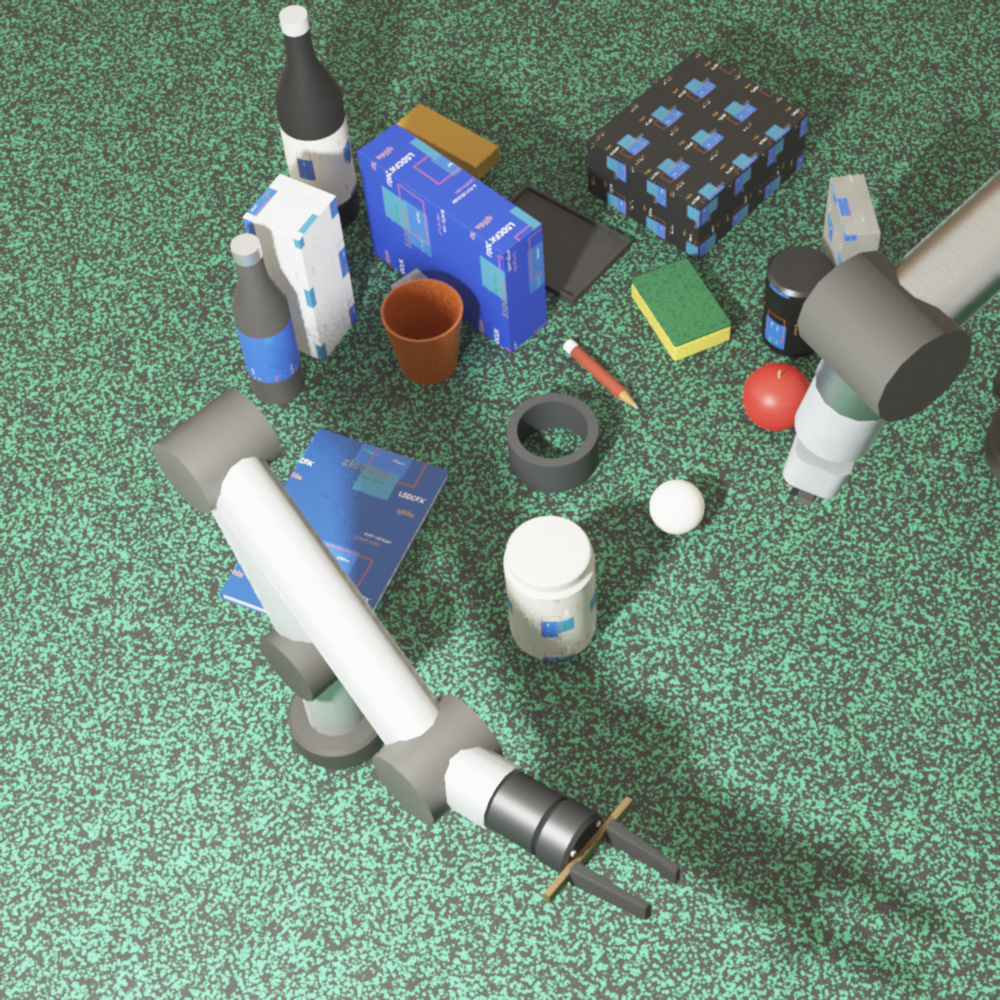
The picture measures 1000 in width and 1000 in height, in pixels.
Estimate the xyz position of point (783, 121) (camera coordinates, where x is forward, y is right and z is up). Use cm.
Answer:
(223.0, 33.0, 44.0)

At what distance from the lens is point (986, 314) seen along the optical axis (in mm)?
2162

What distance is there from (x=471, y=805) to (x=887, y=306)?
0.52 meters

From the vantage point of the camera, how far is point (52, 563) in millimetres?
2038

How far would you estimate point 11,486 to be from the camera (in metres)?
2.10

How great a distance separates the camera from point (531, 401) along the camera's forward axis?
6.779 ft

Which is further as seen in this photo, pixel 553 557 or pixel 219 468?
pixel 553 557

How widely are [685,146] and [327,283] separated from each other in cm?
45.2

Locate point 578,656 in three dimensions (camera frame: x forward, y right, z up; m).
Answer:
(1.938, 0.079, -0.158)

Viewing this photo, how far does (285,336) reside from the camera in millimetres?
2065

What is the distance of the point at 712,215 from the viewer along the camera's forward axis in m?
2.19

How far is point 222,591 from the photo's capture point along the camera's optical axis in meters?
1.99

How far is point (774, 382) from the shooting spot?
2.04 meters

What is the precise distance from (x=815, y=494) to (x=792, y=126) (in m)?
0.68

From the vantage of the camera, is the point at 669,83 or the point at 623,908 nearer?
the point at 623,908

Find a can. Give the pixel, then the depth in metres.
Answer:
(789, 297), 2.058 metres

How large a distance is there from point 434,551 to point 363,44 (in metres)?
0.79

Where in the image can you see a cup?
[421,320]

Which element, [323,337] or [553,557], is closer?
[553,557]
